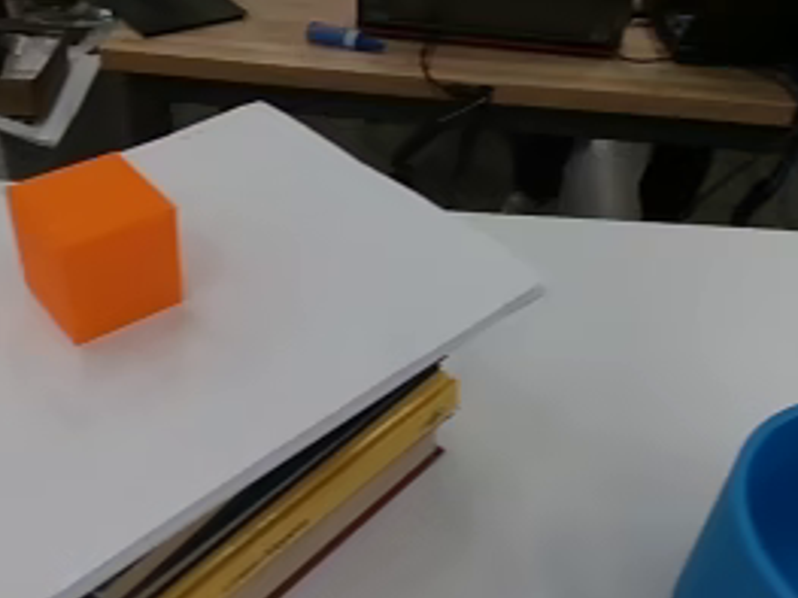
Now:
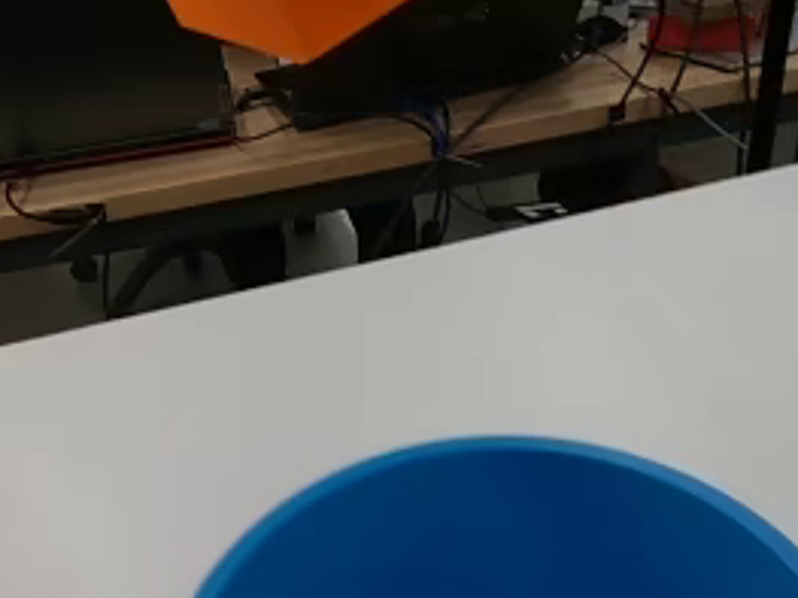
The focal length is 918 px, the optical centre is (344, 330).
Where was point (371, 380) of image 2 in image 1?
[775, 326]
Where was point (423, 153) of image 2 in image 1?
[783, 118]
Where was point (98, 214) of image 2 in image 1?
[486, 95]
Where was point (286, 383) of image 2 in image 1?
[707, 308]
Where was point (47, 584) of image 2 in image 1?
[543, 392]
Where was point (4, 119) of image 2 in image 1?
out of view
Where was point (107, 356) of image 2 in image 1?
[567, 244]
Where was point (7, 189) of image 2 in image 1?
[422, 53]
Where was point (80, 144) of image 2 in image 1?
[483, 26]
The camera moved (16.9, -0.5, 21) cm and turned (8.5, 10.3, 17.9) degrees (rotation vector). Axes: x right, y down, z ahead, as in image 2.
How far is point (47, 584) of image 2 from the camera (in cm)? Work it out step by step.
Match in image 1: (543, 392)
Lens distortion: small
With the camera's turn undone = (543, 392) rotated by (-8.5, -10.3, -17.9) degrees = (410, 487)
Parallax in x = 410 - 47 = 363 px
Pixels from centre = 410 - 344 = 66 px
Depth = (focal length * move right - pixels from centre * move ahead) / parallax = (918 * 16.9 - 66 * 21) / 363 = (15514.2 - 1386) / 363 = 14128.2 / 363 = 38.9 cm
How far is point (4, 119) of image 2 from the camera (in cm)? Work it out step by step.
Match in image 1: out of view, so can't triangulate
Depth by eye: about 107.8 cm
